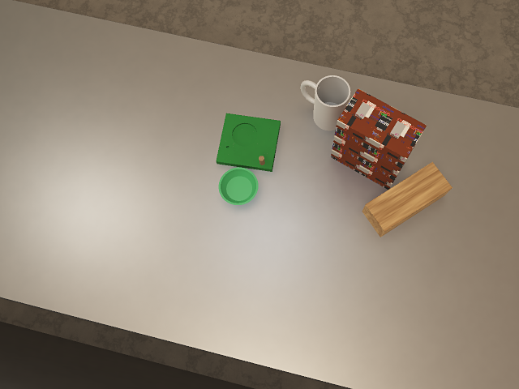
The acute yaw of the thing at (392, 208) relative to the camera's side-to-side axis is 32 deg.
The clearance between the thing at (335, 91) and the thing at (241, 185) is 167 mm.
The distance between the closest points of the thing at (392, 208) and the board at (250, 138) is 193 mm.
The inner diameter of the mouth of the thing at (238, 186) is 69 mm.
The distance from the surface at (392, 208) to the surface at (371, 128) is 168 mm.
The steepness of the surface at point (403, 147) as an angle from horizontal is 0 deg.
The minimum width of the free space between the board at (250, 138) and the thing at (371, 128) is 110 mm.
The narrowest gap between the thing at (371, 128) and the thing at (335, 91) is 16 mm.
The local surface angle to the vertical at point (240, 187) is 90 deg.
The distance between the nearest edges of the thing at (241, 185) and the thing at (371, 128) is 154 mm.
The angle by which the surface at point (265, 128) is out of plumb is 90 deg.
